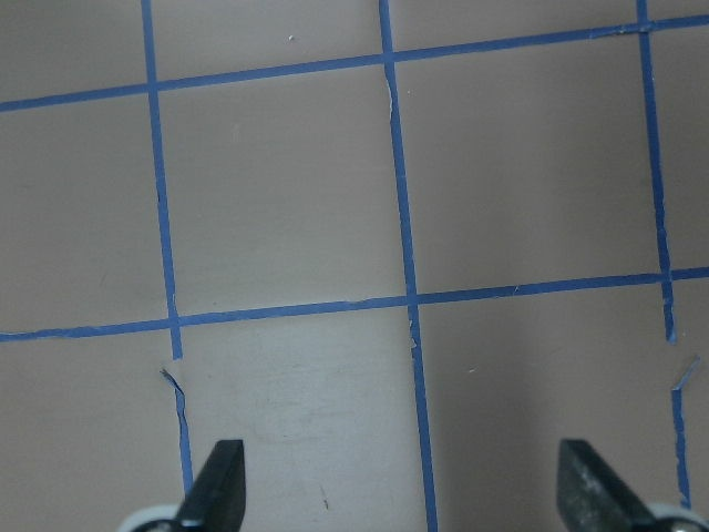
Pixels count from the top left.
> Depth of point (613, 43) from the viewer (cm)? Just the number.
48.7
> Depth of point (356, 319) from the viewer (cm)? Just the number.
50.6
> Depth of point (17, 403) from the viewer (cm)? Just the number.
53.0
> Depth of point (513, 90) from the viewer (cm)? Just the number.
49.4
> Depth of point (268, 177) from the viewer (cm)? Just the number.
51.1
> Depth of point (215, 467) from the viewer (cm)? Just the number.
12.8
